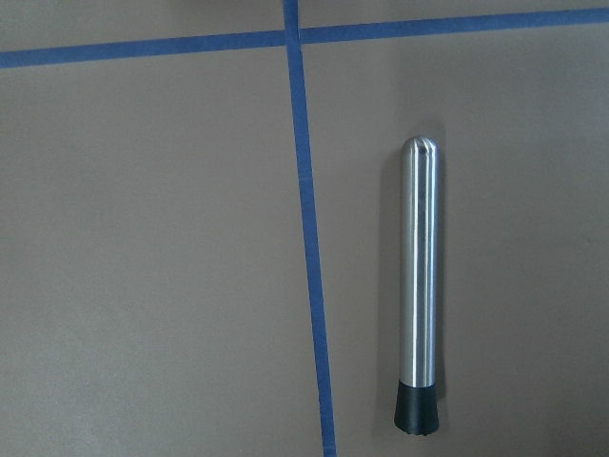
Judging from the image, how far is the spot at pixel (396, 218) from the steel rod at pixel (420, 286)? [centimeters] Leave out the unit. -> 5.0
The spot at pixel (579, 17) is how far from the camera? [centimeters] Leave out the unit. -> 30.0
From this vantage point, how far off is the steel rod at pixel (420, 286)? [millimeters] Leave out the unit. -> 307
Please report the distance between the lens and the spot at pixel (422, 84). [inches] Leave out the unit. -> 11.8
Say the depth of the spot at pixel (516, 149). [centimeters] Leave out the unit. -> 31.2
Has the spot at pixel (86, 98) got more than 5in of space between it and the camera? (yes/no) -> yes
